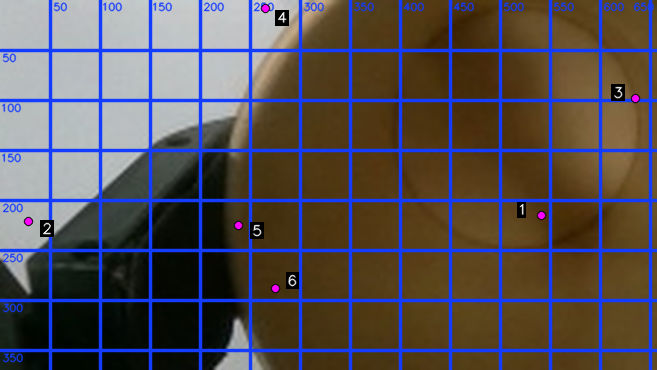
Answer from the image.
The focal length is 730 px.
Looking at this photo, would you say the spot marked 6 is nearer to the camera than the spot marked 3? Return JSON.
{"estimate": true}

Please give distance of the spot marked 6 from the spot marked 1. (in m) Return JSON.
{"estimate_m": 0.088}

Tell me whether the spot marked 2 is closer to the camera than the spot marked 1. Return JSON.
{"estimate": false}

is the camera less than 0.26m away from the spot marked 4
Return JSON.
{"estimate": false}

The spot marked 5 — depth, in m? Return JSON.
{"estimate_m": 0.086}

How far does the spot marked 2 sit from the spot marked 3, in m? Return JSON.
{"estimate_m": 0.305}

